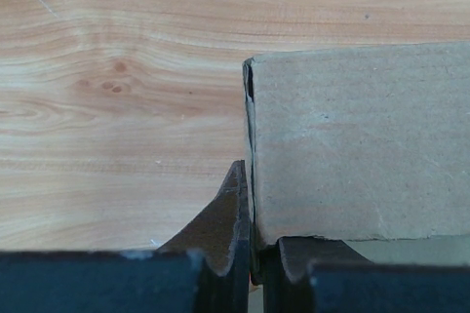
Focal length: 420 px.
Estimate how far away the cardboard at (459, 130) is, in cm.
9.9
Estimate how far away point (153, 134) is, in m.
0.195
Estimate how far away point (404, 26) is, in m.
0.205
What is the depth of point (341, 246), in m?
0.081
